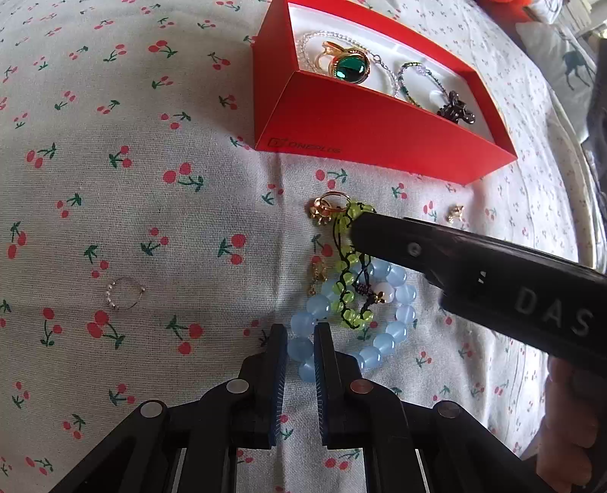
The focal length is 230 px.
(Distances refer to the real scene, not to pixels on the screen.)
Measure point column 455, row 400 to point column 175, row 103, straight line. -> 9.4 inches
how far away is point column 132, row 173 from the camera in this shot -> 4.2 inches
What's the range from the camera to point column 220, row 247? -> 4.7 inches
